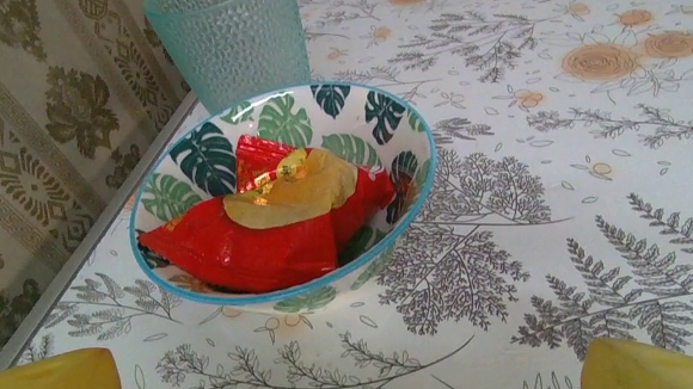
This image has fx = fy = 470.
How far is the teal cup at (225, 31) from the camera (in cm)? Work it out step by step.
Real size: about 6.9 cm
Endpoints: (167, 52), (297, 7)
Apparent size = sqrt((297 - 167)^2 + (52 - 7)^2) = 138 px
Depth = focal length * real size / apparent size = 470 * 6.9 / 138 = 23.5 cm
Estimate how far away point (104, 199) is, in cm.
37.5
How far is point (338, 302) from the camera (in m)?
0.201
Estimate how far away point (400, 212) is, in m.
0.188
